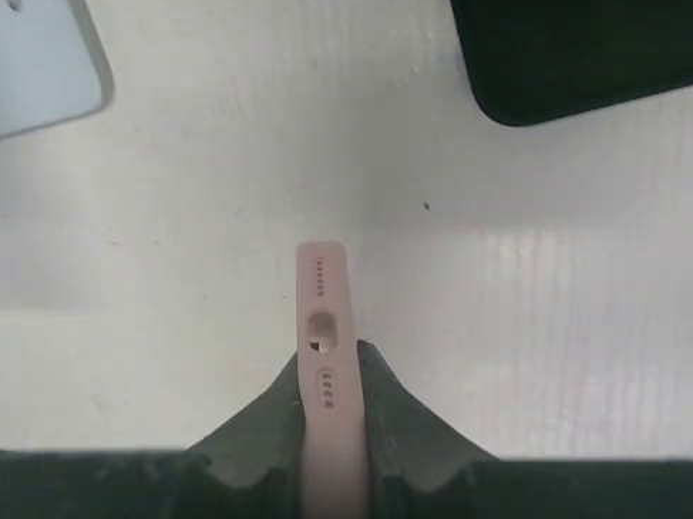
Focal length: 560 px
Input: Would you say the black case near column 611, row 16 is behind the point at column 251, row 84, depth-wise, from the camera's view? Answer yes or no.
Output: no
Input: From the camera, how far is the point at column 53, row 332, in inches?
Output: The depth is 10.6 in.
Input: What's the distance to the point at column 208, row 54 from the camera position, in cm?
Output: About 18.8 cm from the camera.
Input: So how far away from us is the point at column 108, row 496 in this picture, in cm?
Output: Estimated at 3.2 cm.
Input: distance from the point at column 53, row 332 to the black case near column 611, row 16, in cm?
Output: 26.5 cm
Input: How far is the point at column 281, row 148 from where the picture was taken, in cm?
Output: Roughly 19.4 cm.
